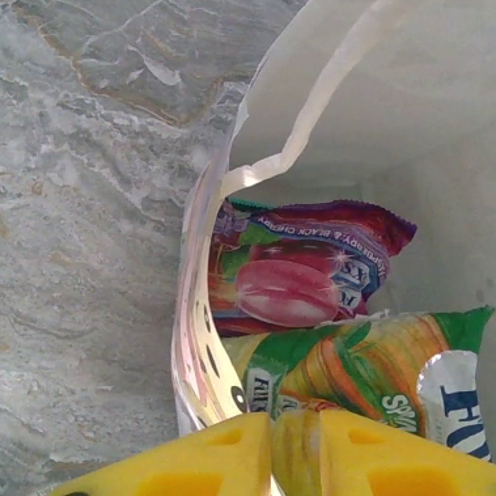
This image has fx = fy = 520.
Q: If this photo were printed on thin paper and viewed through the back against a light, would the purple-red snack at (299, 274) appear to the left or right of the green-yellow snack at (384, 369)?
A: Right
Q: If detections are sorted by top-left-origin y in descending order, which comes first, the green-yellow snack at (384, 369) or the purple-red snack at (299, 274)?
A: The green-yellow snack
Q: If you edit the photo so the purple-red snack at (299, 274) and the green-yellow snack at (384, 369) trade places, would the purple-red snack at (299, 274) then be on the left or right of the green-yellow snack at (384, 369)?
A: Right
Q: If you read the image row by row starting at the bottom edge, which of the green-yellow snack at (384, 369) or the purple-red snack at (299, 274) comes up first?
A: The green-yellow snack
